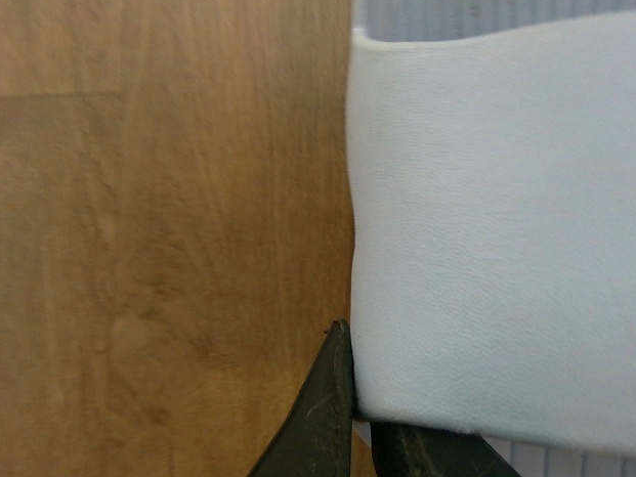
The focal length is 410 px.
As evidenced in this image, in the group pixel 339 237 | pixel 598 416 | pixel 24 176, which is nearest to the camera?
pixel 598 416

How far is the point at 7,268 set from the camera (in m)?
0.197

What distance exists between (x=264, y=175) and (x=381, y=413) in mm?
118

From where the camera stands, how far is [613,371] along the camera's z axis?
0.198ft

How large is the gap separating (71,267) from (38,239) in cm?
2.3

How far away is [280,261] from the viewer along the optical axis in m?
0.164

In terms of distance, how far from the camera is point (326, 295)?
0.523 feet

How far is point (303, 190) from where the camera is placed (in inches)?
6.39

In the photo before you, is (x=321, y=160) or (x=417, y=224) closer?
(x=417, y=224)

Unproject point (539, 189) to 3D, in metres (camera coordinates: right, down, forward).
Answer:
(0.036, -0.008, 0.066)

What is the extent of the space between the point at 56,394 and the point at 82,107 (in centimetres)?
13.5

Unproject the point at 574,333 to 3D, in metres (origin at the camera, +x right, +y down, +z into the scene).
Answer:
(0.039, 0.014, 0.061)

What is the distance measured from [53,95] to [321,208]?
140mm

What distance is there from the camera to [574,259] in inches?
2.47

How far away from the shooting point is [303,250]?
16.2cm

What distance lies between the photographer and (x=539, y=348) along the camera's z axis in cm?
6.1

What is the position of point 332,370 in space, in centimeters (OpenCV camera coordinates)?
(0.3, 2.4, 7.3)

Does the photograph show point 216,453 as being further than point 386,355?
Yes

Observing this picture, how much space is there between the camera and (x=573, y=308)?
61 millimetres

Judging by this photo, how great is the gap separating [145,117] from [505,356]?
173mm

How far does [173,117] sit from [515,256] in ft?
0.514

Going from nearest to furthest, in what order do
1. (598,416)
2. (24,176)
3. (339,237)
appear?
1. (598,416)
2. (339,237)
3. (24,176)
